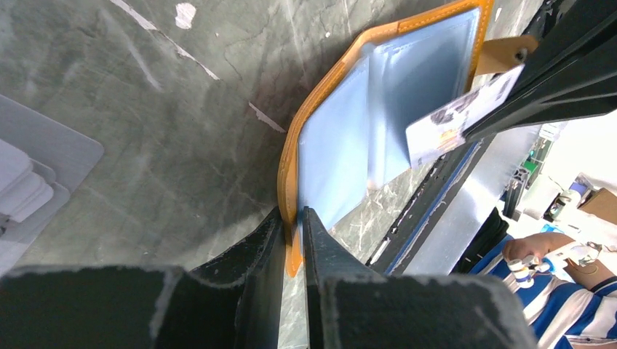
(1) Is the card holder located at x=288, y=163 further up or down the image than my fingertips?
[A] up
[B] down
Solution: [A] up
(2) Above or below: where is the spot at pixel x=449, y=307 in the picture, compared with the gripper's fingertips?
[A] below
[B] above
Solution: [A] below
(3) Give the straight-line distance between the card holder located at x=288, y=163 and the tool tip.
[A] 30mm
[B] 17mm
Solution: [A] 30mm
